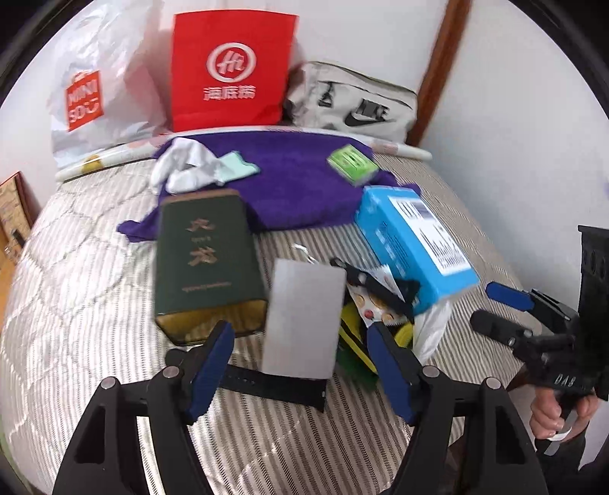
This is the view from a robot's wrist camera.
Input: I need to know: is the point at (160, 264) nearer the camera than the point at (115, 308) is? (yes/no)
Output: Yes
Input: Is the point at (491, 336) more in the foreground than the point at (225, 202)? (yes/no)
Output: Yes
Input: Determine the additional camera distance of the point at (332, 91) over the point at (356, 318). No need to be exact. Say it as you would aloud.
Output: Two hundred six millimetres
